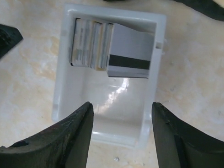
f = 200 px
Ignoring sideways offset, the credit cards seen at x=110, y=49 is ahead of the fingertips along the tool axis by 8.8 cm.
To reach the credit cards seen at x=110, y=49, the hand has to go left.
